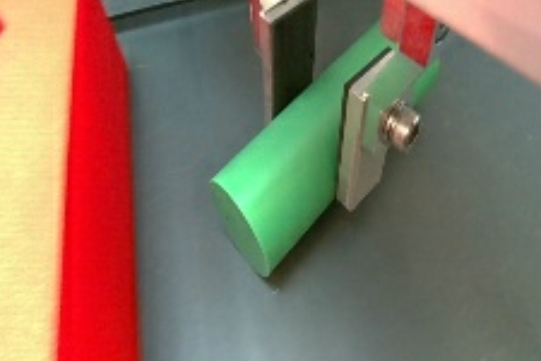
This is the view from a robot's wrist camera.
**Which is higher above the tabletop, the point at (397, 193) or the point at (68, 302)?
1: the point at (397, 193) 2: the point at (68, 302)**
2

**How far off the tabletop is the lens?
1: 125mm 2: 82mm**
1

